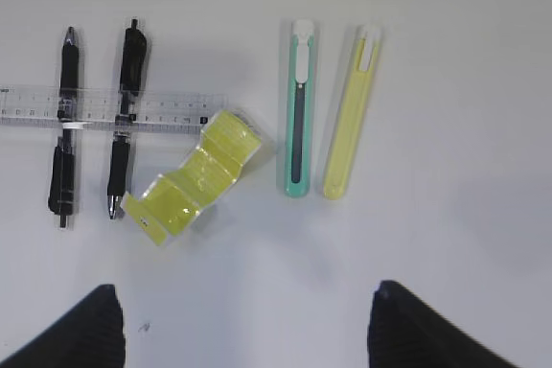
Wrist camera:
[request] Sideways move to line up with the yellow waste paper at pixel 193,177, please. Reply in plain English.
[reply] Close to 1.2 in to the left.
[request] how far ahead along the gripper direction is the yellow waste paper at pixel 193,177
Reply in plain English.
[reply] Approx. 8.2 in.
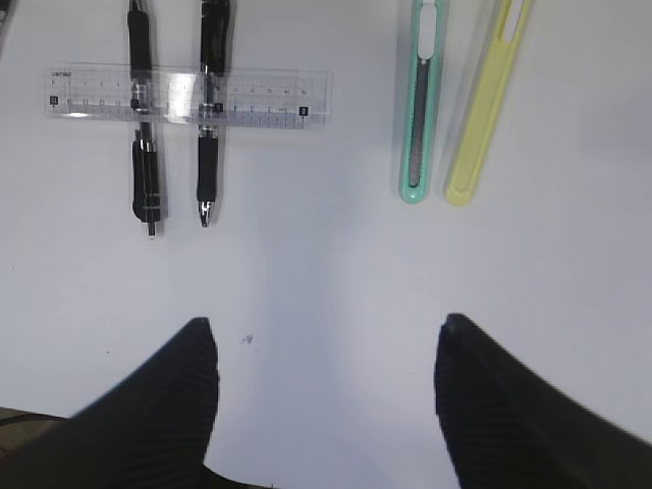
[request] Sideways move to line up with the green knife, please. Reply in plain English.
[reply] Close to 2.4 in to the right.
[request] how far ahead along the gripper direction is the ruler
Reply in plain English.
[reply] Approx. 8.1 in.
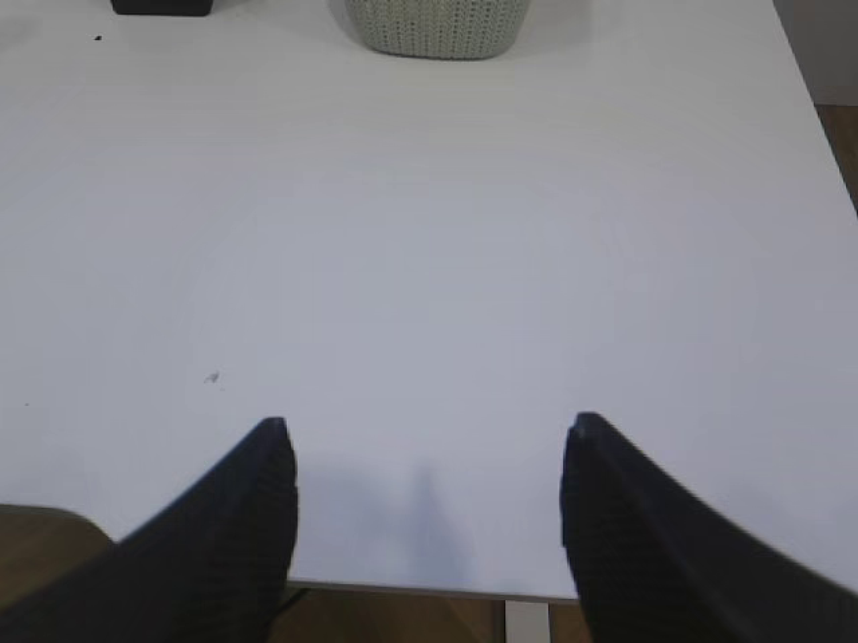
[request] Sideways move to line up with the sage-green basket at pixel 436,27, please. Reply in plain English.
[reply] Close to 0.6 in to the right.
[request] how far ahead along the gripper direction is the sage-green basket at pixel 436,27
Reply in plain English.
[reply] Approx. 16.0 in.
